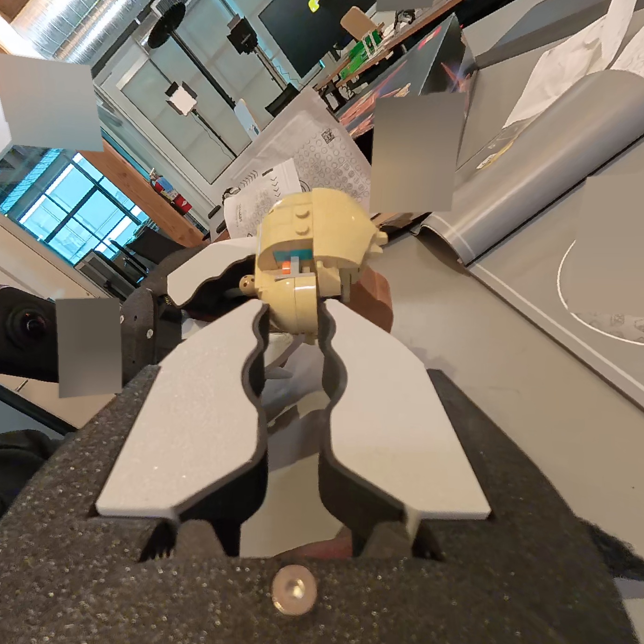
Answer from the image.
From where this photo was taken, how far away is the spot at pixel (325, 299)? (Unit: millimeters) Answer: The depth is 147 millimetres.
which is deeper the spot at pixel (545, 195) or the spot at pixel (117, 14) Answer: The spot at pixel (117, 14) is farther.
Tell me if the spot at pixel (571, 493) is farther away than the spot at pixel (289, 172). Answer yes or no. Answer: No
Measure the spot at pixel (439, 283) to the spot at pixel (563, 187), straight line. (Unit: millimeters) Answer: 88 millimetres
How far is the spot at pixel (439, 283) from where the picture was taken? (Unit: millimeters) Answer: I'd estimate 274 millimetres.
